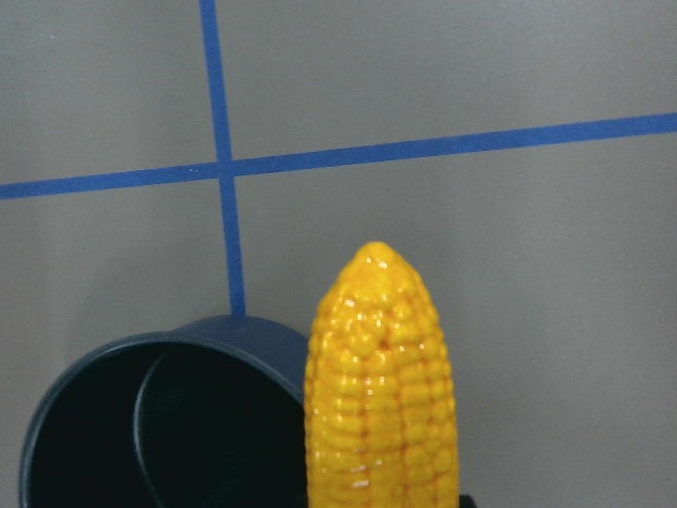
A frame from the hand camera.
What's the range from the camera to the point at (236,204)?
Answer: It's 30.8 centimetres away.
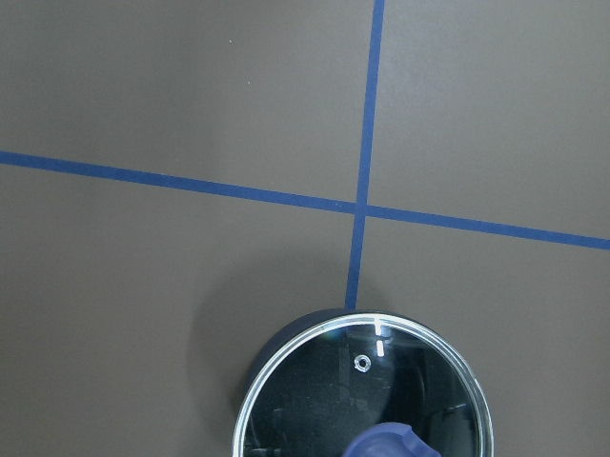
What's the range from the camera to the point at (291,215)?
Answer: It's 38.3 centimetres away.
